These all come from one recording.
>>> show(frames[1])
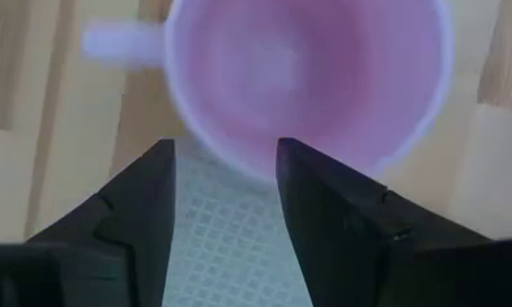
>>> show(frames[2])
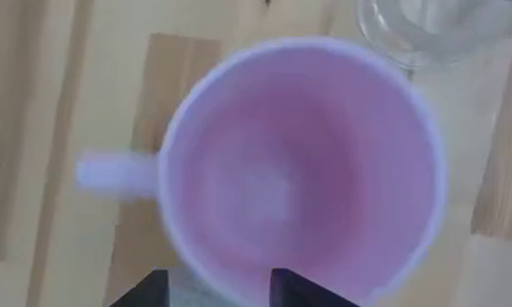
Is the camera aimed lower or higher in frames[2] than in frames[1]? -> Higher
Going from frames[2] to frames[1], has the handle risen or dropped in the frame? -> Risen
